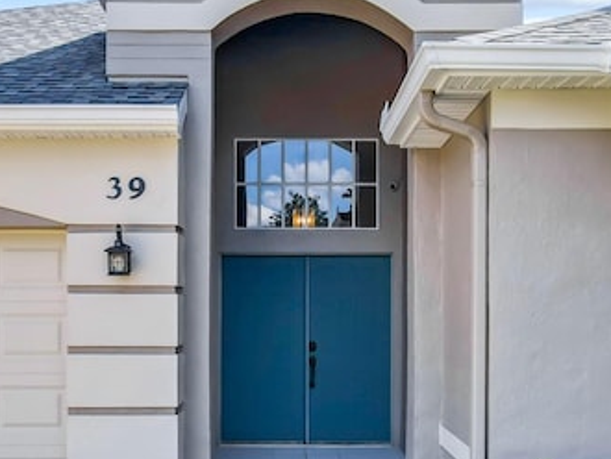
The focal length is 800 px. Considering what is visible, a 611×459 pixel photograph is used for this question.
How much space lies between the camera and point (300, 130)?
29.0ft

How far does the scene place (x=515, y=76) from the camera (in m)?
4.63

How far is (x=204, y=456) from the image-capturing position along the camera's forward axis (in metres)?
6.50

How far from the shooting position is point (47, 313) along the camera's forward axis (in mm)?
6422

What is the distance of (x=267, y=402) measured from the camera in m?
8.89

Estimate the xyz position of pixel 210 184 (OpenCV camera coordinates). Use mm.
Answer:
(-808, -376, 6814)

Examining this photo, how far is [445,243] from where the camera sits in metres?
6.38

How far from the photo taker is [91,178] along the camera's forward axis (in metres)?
6.23

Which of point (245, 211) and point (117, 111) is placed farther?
point (245, 211)

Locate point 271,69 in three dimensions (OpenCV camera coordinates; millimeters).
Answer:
(-374, -1714, 8857)

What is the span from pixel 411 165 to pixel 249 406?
358cm

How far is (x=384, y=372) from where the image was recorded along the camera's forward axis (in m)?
8.95

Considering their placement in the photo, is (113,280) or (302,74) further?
(302,74)

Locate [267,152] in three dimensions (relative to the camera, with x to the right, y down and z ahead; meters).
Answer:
(-0.42, -0.83, 8.88)

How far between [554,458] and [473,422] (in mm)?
517

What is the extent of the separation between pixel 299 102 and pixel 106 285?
354cm

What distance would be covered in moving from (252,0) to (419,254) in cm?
255

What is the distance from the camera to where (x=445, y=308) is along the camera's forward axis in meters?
6.38

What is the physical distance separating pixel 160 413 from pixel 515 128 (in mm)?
3345

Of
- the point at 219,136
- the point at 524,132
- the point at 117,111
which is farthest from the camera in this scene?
the point at 219,136

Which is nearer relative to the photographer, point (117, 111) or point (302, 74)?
point (117, 111)

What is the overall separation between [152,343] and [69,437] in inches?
38.4

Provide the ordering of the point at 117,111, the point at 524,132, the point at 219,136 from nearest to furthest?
the point at 524,132 → the point at 117,111 → the point at 219,136
